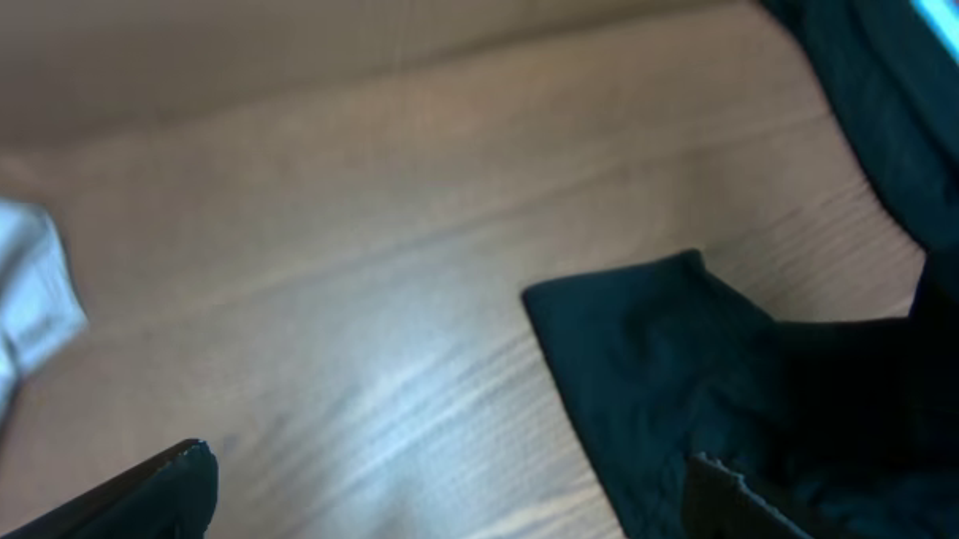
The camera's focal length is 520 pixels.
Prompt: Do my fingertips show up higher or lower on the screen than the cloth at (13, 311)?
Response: lower

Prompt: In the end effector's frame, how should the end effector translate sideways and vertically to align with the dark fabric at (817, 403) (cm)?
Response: 29.2 centimeters right / 19.2 centimeters down

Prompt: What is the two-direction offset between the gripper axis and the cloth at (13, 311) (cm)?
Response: 26.4 centimeters left / 7.6 centimeters down

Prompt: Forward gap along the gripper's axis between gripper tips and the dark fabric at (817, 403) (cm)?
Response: around 25.6 centimeters

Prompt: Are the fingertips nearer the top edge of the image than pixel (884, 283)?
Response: no

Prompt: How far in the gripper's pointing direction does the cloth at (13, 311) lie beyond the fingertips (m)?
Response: around 0.196 meters

